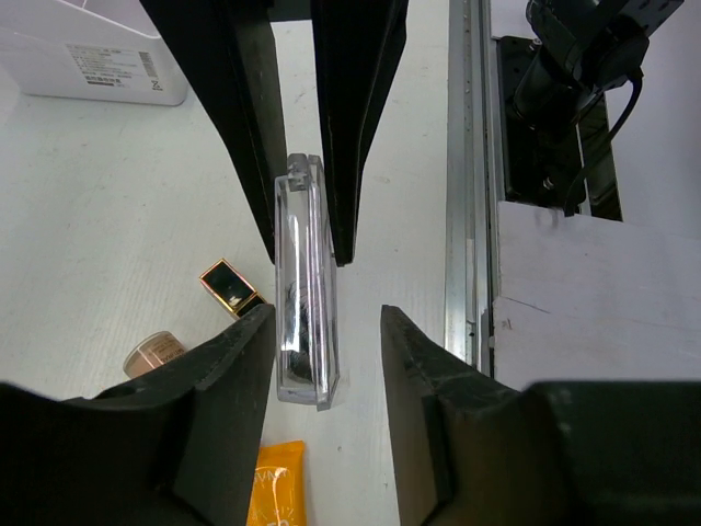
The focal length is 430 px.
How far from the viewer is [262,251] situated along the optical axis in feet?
1.11

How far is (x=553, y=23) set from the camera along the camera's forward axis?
31.5 cm

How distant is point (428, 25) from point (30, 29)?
367 millimetres

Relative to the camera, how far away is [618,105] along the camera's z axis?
0.44m

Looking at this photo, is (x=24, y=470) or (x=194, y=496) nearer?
(x=24, y=470)

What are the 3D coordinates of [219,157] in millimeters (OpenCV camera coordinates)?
(-106, -94, 370)

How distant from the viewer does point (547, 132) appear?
40.5cm

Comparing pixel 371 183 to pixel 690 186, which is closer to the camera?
pixel 371 183

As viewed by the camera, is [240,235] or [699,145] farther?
[699,145]

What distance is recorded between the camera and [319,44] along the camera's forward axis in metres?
0.09

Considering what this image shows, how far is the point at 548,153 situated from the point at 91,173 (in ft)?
1.32

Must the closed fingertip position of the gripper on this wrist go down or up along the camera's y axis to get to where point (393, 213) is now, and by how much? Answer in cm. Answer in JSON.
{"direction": "up", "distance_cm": 6.2}

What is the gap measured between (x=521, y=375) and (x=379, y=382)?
0.349 feet

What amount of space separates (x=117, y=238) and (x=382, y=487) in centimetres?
26.6

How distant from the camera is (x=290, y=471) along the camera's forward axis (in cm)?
26.6

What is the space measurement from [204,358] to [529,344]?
29.1cm

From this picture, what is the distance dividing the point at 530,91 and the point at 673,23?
27.7cm

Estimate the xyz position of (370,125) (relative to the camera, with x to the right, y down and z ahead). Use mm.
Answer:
(7, -36, 109)

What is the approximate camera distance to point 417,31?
1.502ft

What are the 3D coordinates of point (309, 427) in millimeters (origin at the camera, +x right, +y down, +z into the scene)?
(-22, 109, 290)

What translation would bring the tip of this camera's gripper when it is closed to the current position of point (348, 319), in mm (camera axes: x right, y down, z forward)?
(10, 22, 173)

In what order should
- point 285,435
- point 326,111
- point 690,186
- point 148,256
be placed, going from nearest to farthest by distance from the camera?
1. point 326,111
2. point 285,435
3. point 148,256
4. point 690,186

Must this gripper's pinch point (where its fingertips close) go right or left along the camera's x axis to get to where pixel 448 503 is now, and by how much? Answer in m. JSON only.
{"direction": "right", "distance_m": 0.022}

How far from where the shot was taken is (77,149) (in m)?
0.36

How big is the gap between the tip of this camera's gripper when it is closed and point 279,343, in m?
0.05

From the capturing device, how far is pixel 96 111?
37.8cm

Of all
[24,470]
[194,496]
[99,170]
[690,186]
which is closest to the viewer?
[24,470]
